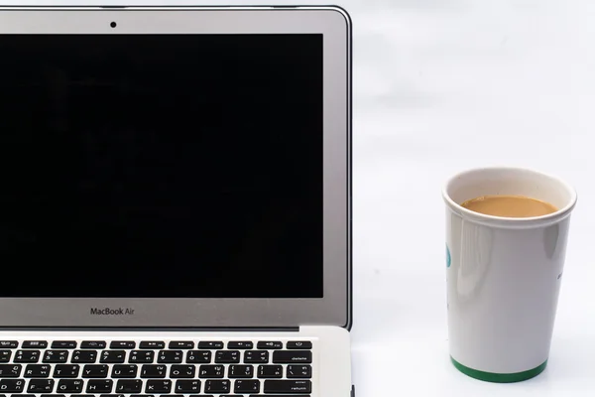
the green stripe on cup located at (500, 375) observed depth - 35.0 inches.
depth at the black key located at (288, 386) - 33.4 inches.
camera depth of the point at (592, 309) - 37.9 inches.
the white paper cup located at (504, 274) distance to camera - 33.4 inches.
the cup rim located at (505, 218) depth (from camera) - 32.6 inches.
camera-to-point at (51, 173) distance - 35.2 inches.
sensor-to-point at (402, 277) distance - 39.6 inches.
